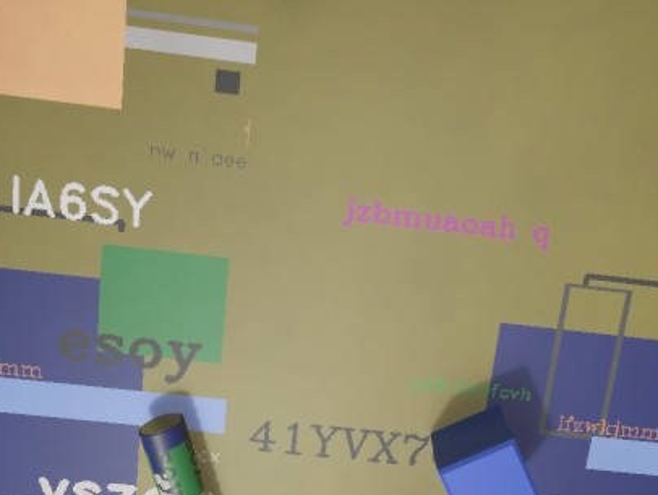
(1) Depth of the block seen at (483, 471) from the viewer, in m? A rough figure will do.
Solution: 0.20 meters
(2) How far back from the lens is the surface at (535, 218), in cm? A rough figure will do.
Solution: 21 centimeters
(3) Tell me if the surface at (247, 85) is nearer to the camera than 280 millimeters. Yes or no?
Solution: Yes
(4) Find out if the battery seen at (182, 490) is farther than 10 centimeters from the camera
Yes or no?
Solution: Yes
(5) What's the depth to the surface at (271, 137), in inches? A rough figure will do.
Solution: 8 inches
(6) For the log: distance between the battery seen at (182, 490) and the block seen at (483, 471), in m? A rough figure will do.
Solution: 0.10 meters
